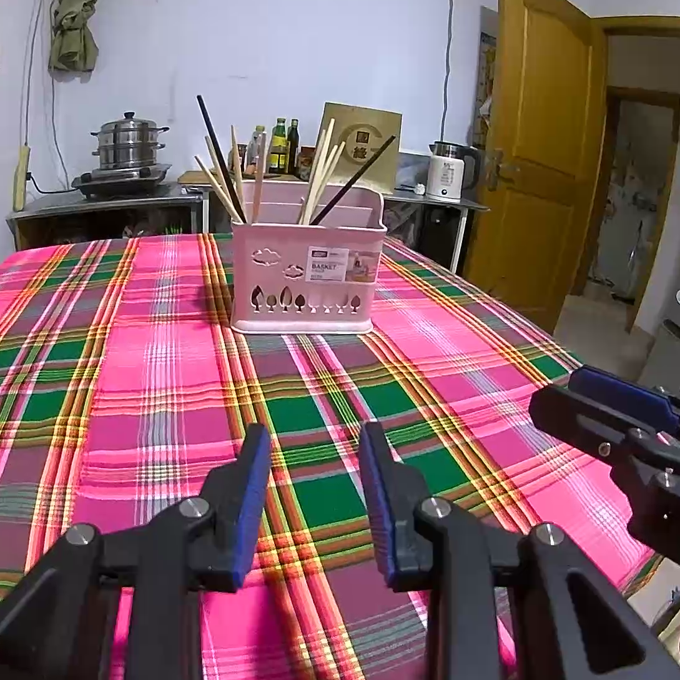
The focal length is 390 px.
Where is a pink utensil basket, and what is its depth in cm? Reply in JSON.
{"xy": [302, 279], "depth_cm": 36.3}
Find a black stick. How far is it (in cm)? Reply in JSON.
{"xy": [225, 175], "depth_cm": 31.1}
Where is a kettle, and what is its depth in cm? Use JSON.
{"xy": [444, 183], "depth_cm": 134.5}
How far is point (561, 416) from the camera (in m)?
0.120
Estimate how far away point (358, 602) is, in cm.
15.5
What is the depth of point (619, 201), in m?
2.699
